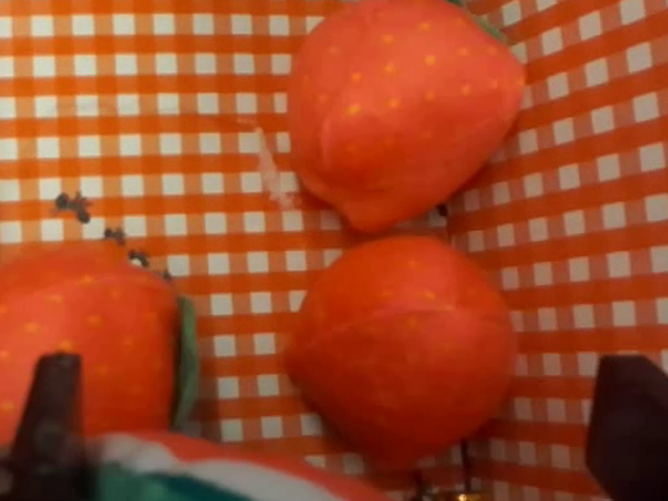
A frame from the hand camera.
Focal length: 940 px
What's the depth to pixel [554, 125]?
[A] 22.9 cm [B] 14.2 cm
[A]

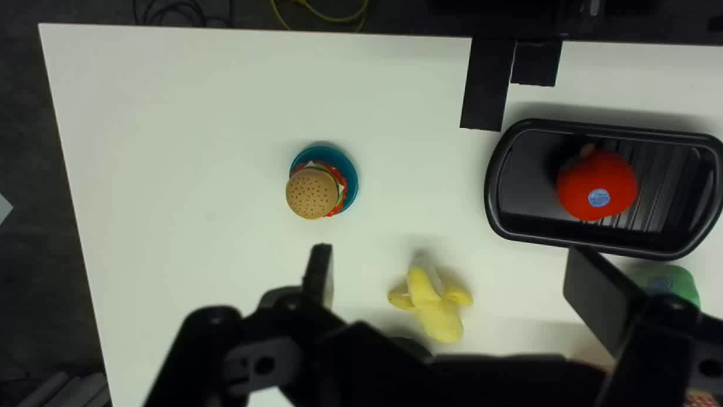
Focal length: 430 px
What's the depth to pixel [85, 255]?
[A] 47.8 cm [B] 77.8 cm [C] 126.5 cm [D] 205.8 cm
[B]

